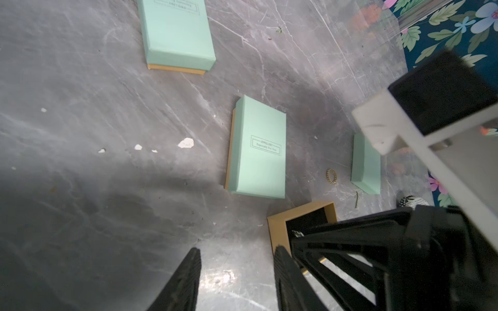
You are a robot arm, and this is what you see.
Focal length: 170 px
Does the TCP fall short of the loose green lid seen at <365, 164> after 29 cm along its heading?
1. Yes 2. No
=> 2
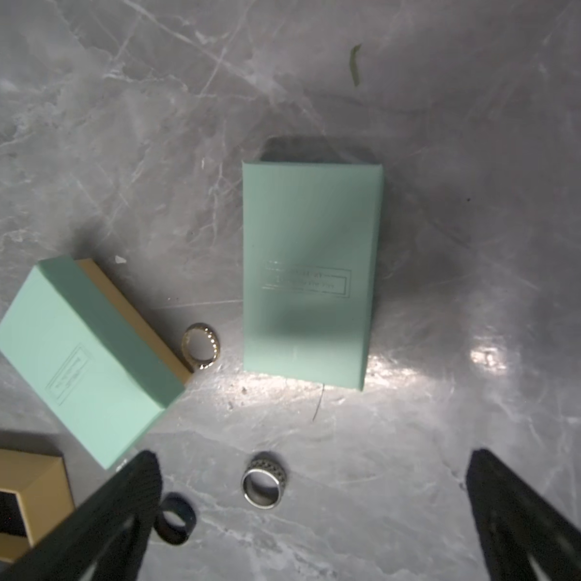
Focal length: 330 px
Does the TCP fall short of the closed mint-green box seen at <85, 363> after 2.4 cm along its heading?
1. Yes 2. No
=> 1
